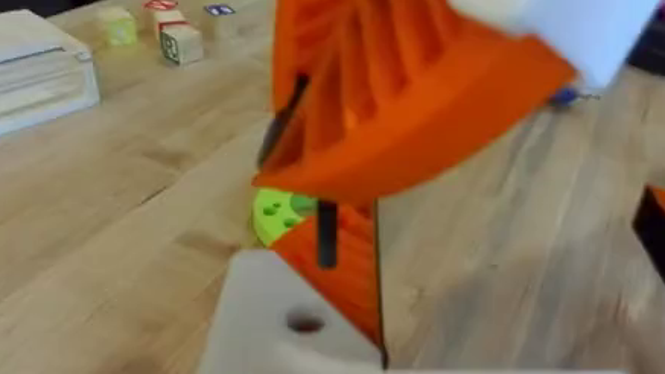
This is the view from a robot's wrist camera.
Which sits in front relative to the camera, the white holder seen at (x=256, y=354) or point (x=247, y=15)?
white holder seen at (x=256, y=354)
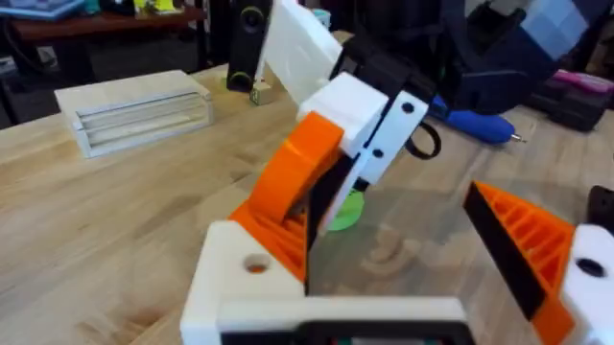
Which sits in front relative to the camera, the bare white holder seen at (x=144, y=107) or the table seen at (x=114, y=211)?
table
